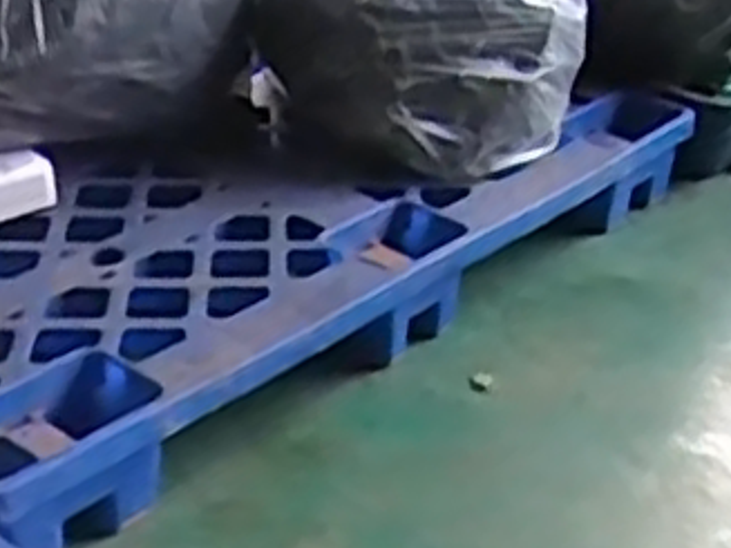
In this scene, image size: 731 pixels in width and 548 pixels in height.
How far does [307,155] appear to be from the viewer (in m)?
1.839

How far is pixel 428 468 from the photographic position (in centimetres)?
145.7

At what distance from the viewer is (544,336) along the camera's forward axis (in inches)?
68.31

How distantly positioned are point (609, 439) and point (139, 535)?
49.7 cm

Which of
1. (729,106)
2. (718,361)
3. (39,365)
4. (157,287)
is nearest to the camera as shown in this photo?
(39,365)

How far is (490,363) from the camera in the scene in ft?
5.498

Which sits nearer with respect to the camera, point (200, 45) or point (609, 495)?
point (609, 495)

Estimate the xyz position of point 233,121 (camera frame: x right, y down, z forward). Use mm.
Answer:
(-172, -201, 1833)

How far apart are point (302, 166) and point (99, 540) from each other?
25.01 inches

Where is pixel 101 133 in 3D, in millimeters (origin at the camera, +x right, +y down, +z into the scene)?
(-309, -166, 1656)

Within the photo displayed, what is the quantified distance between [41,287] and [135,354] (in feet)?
0.581

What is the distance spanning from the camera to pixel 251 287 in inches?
58.93

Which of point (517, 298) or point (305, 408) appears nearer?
point (305, 408)

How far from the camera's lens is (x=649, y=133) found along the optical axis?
198.2cm

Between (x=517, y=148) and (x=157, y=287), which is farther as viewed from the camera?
(x=517, y=148)

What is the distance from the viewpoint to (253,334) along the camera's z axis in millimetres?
1428

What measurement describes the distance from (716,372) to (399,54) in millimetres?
551

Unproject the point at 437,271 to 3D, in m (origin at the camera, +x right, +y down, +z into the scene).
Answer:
(0.083, -0.003, 1.589)

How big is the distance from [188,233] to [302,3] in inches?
12.98

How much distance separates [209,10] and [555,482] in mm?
717

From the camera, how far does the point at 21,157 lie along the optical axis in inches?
64.13

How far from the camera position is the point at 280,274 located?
1.521 meters

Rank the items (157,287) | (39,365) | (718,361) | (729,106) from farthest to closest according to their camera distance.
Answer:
1. (729,106)
2. (718,361)
3. (157,287)
4. (39,365)
